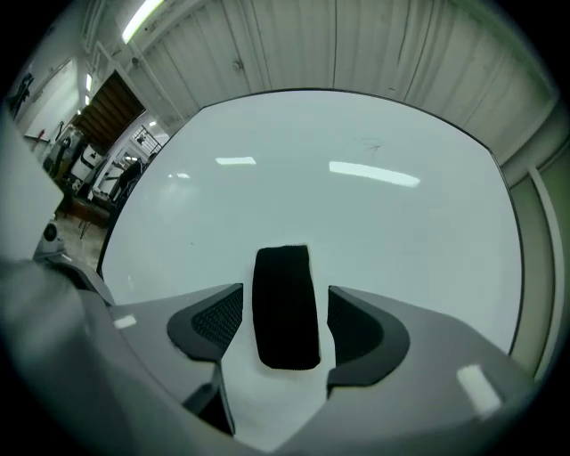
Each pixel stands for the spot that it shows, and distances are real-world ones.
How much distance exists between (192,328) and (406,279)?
0.590 feet

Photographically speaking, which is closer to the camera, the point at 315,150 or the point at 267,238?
the point at 267,238

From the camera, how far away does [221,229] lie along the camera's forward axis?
17.7 centimetres

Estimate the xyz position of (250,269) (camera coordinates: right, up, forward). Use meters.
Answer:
(-0.040, -0.050, 0.149)

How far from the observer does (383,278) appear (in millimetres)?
117

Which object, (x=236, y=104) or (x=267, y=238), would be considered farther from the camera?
(x=236, y=104)

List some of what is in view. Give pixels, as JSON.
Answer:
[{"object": "black eraser", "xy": [286, 306]}]

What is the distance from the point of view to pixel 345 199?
6.10 inches

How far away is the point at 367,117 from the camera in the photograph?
0.667 ft

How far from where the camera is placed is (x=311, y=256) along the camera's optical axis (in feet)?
0.462

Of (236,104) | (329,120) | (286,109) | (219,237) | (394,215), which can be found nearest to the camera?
(394,215)

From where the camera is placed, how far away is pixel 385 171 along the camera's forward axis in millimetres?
156

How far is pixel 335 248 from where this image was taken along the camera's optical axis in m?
0.139

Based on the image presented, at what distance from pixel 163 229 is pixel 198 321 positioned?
26.1 cm

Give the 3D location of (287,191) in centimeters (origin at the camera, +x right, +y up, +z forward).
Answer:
(0.2, 4.6, 17.6)

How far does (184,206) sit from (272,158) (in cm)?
18.0

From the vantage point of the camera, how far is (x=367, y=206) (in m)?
0.146

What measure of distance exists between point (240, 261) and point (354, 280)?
0.130 meters
